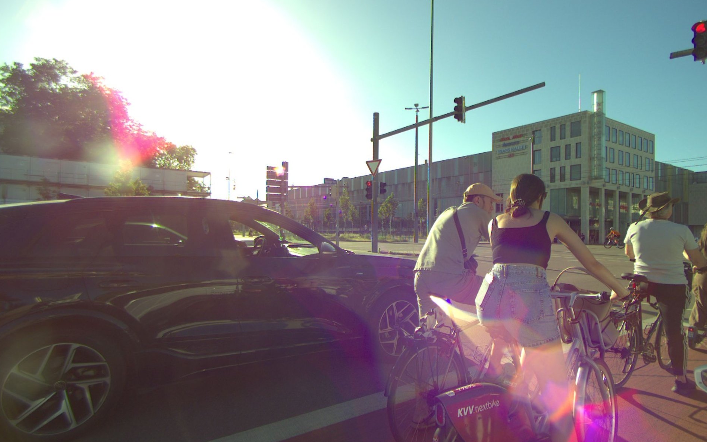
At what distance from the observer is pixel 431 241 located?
2560 mm

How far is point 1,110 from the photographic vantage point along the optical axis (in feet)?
159

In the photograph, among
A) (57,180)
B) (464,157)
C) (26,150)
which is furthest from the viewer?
(464,157)

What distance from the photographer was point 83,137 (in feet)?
154

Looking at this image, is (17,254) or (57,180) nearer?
(17,254)

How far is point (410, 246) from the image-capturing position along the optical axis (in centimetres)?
261

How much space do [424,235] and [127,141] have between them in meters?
57.2

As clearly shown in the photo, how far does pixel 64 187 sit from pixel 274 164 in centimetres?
2504

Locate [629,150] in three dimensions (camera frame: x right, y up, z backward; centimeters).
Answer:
(5195, 1281, -6849)

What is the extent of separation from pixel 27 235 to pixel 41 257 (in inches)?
6.8

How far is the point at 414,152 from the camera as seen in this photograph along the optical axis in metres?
40.7

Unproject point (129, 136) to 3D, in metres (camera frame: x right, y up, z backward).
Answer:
(-31.32, 11.29, -51.74)

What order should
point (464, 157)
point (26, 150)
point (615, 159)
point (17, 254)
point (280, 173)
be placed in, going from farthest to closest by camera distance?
point (464, 157)
point (615, 159)
point (26, 150)
point (280, 173)
point (17, 254)

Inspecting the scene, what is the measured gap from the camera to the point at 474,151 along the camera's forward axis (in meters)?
77.3

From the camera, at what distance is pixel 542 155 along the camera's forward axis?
6532cm

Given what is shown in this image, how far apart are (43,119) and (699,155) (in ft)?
222

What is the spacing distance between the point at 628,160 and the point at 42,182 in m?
88.7

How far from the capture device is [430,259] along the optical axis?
8.20 ft

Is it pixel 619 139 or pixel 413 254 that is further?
pixel 619 139

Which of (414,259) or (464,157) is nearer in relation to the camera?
(414,259)

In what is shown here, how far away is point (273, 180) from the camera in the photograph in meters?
32.8

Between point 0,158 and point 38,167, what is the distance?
290cm

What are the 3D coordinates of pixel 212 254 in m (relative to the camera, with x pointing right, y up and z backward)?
(-1.20, -0.28, -3.12)
